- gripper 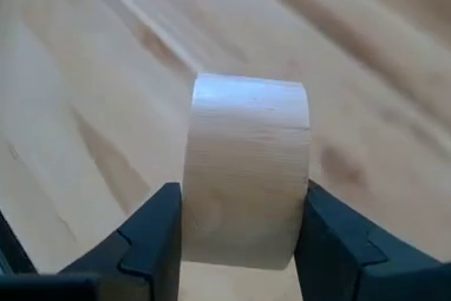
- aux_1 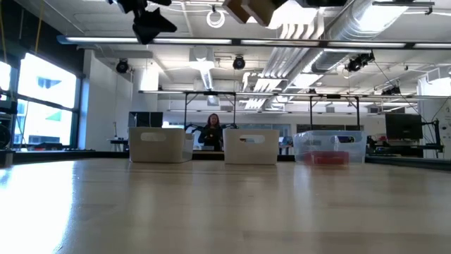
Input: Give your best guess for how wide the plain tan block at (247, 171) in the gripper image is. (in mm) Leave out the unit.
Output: 30
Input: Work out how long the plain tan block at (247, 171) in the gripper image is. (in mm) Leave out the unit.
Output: 51
